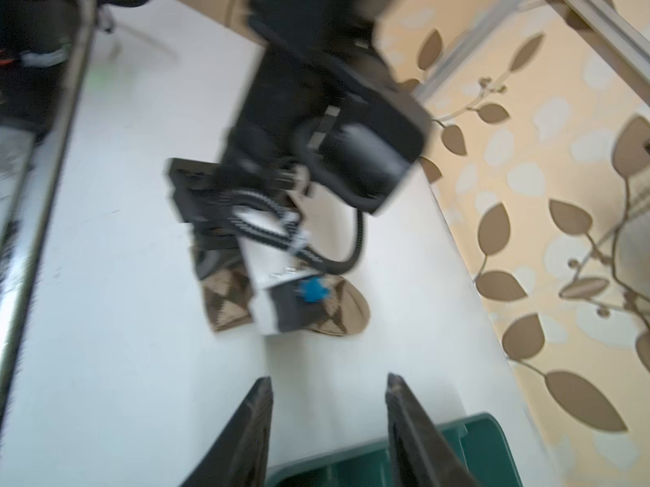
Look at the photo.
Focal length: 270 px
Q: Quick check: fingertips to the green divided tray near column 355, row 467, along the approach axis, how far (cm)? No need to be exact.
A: 9 cm more.
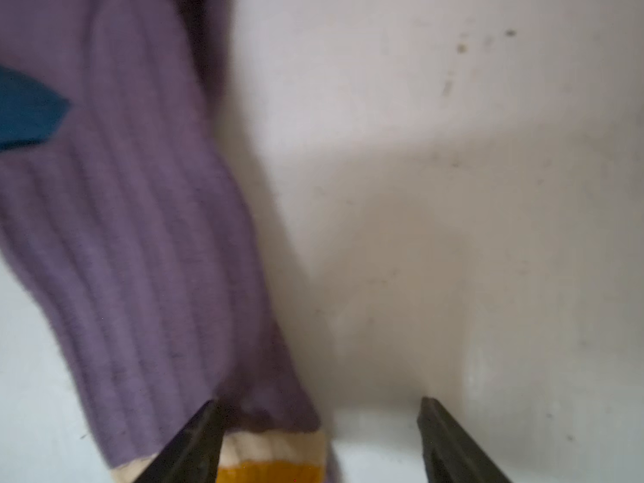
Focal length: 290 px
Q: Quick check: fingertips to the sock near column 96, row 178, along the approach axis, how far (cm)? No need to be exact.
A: 3 cm more.
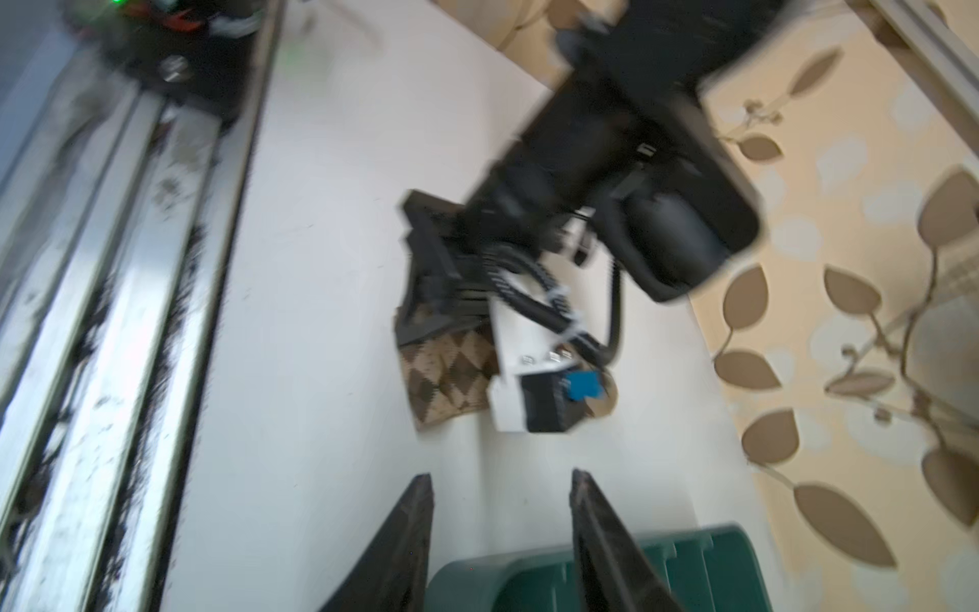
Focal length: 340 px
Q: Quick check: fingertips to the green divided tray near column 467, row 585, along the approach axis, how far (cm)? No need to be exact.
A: 4 cm more.
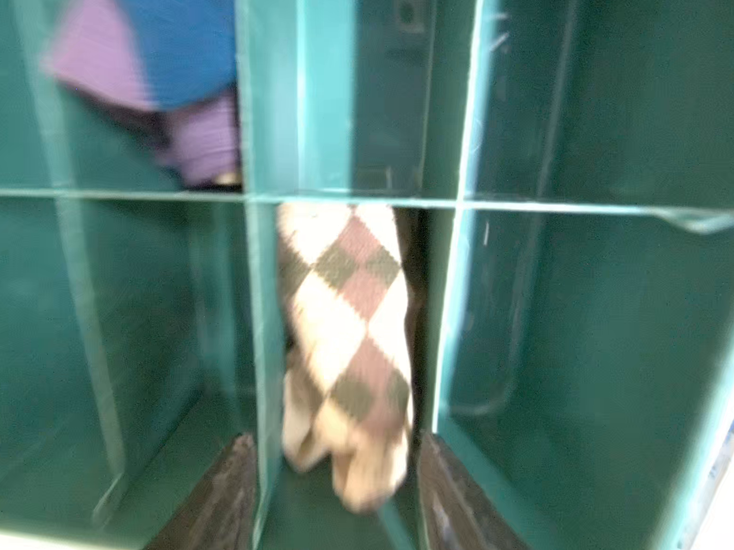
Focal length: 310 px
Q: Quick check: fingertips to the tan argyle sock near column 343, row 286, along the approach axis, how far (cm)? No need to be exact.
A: 3 cm more.
